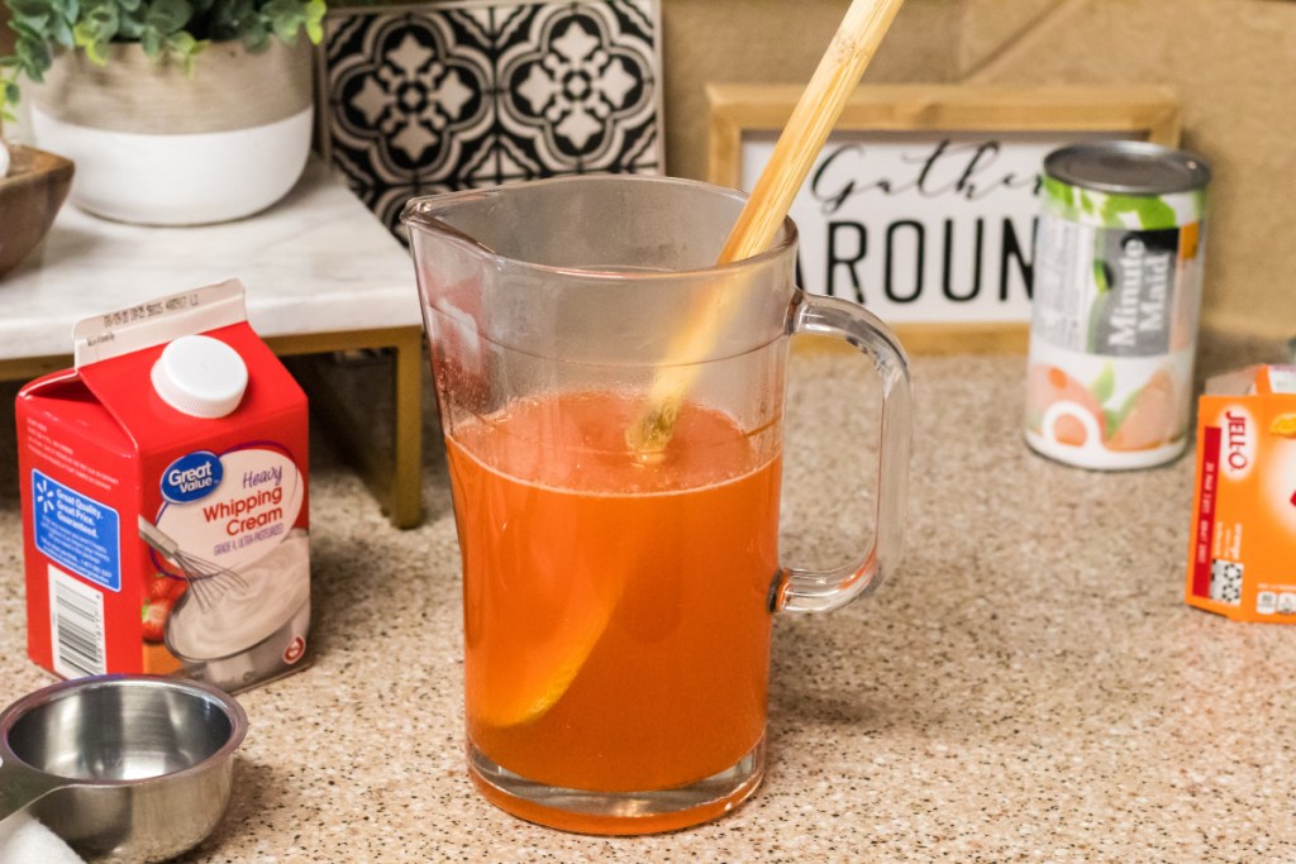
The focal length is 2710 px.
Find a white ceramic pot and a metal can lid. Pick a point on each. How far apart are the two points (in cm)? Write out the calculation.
White ceramic pot: at (180, 129), depth ≈ 106.4 cm
Metal can lid: at (1128, 167), depth ≈ 111.3 cm
Gap in the image plane ≈ 38.1 cm
Depth gap = 111.3 - 106.4 = 4.9 cm
Distance = sqrt(gap in the image plane^2 + depth gap^2) = sqrt(38.1^2 + 4.9^2) = 38.4 cm
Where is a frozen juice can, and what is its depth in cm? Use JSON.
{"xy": [1116, 305], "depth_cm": 109.4}
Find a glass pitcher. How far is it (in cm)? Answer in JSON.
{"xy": [627, 487], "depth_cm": 83.0}
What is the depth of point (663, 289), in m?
0.811
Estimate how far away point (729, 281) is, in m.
0.815
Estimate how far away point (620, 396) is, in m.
0.829
